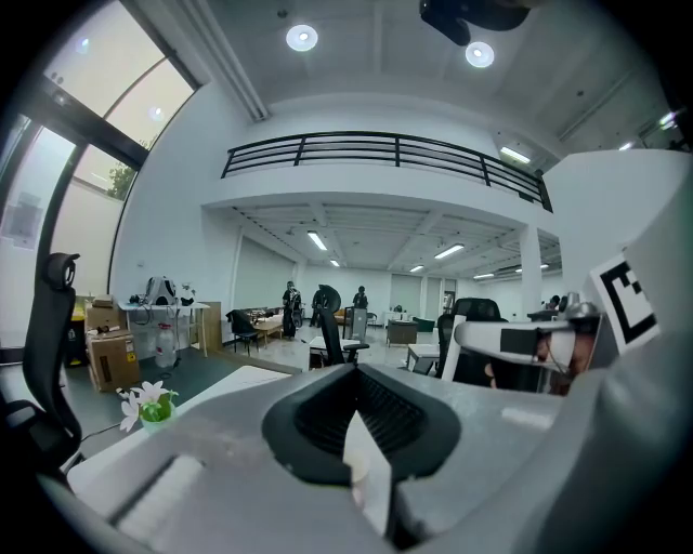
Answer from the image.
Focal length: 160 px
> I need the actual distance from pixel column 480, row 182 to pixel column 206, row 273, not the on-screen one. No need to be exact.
476 cm
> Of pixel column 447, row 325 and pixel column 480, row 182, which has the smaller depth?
Pixel column 447, row 325
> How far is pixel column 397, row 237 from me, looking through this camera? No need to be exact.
361 cm
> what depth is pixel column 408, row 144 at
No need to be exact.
197 cm
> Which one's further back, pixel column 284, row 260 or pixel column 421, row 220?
Pixel column 284, row 260
